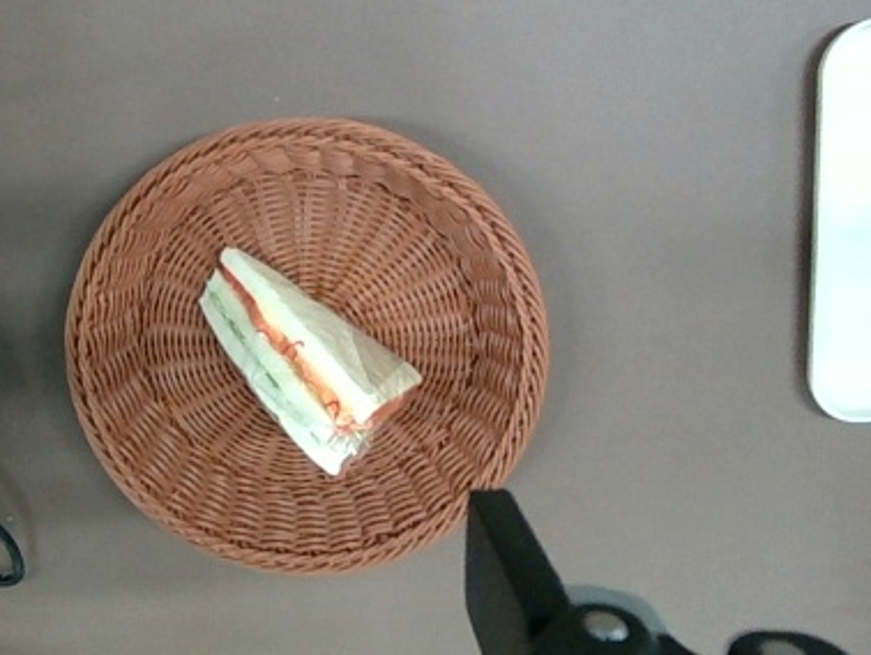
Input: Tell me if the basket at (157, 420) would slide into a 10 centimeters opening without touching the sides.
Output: No
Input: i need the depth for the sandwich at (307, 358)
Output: I'd estimate 49.6 centimeters.
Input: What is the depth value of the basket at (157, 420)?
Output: 58.9 centimeters, roughly.
